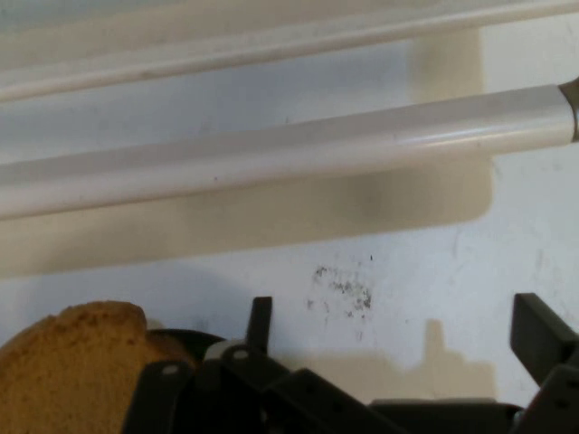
Work out whether the spot at (x=558, y=277) or the spot at (x=109, y=349) is the more distant one.
Answer:
spot at (x=558, y=277)
Estimate how far from the lens the spot at (x=112, y=398) is. I need it in cm. Round it. Just the number.
Answer:
22
The spot at (x=9, y=80) is how far from the camera? I need it in cm. Round it. Just the number.
Answer:
18
Tell me which of the spot at (x=446, y=169) and the spot at (x=33, y=205) is more distant from the lens.
Answer:
spot at (x=446, y=169)
